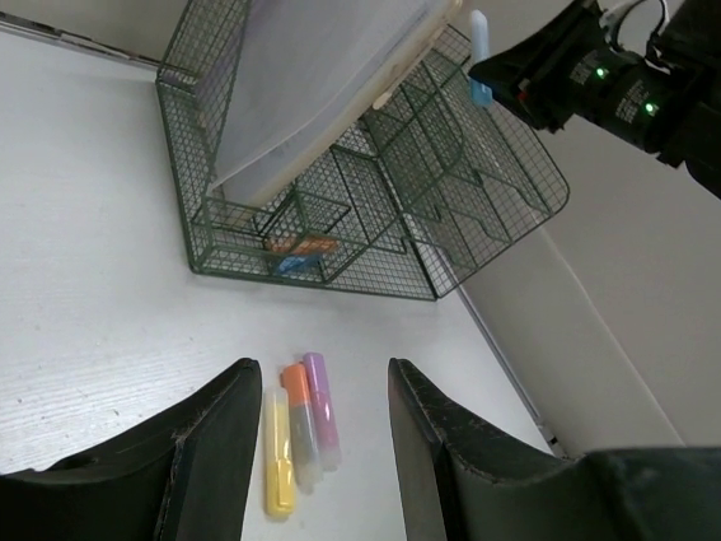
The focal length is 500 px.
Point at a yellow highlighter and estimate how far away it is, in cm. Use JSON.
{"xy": [281, 499], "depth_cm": 41.5}
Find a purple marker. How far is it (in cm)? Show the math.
Position in the image: (312, 362)
Edges: (312, 353), (333, 470)
Size in the image = √((333 − 312)² + (470 − 353)²) = 119 px
Real size ≈ 11.9 cm
Distance = focal length × real size / size in the image = 500 × 11.9 / 119 = 50.0 cm
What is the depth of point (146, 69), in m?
0.634
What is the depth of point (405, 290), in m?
0.724
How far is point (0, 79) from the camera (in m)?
0.486
